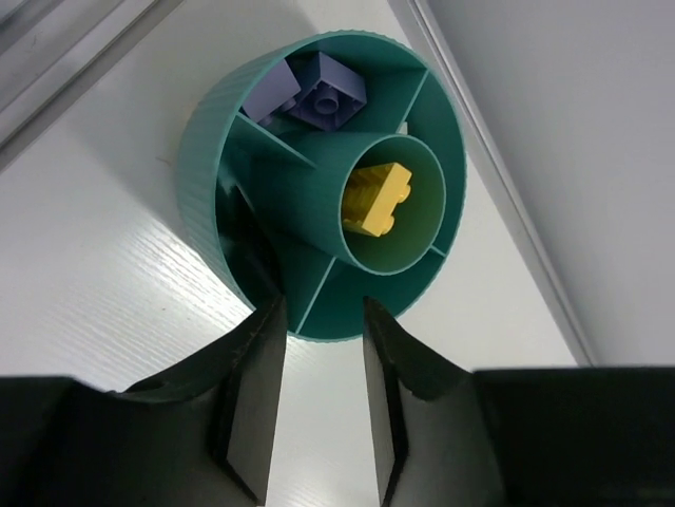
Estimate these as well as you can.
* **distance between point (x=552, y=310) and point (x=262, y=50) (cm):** 48.1
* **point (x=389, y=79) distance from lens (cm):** 22.0
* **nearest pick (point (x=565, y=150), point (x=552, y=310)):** point (x=565, y=150)
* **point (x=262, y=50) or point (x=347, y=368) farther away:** point (x=347, y=368)
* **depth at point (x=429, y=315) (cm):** 39.6
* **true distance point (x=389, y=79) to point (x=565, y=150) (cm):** 23.3
